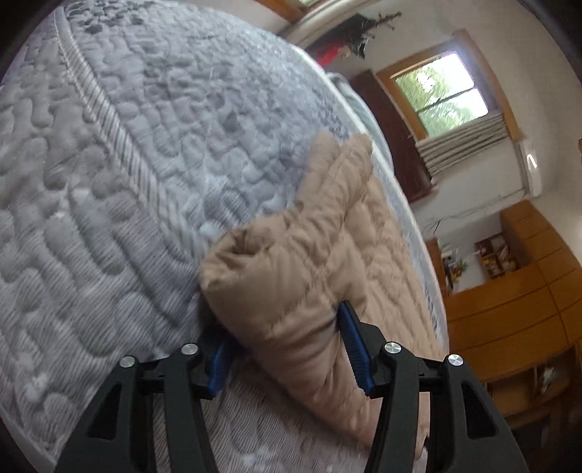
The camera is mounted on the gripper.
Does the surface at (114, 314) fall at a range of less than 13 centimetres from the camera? yep
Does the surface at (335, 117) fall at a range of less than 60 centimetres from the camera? yep
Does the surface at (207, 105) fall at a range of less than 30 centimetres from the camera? yep
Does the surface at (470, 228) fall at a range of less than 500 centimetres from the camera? yep
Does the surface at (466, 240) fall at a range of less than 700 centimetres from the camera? yep
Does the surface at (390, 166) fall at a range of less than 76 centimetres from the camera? nope
